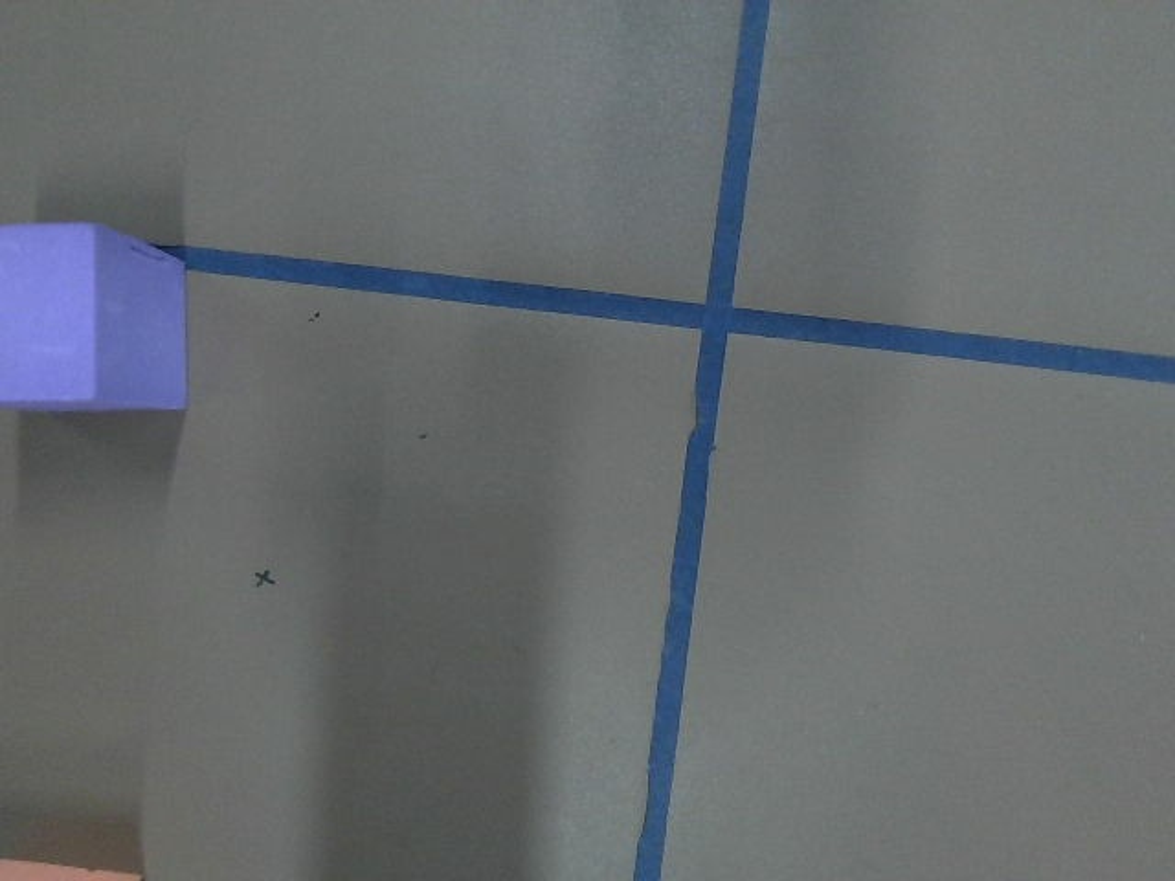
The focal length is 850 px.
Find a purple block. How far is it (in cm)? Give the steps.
Position in the image: (92, 298)
Endpoints: (93, 224), (93, 408)
Size in the image = 408 - 224 = 184 px
Physical size: about 6.1 cm
Distance = focal length * physical size / size in the image = 850 * 6.1 / 184 = 28.2 cm
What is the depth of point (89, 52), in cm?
34.5
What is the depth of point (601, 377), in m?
0.34
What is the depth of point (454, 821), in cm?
33.4
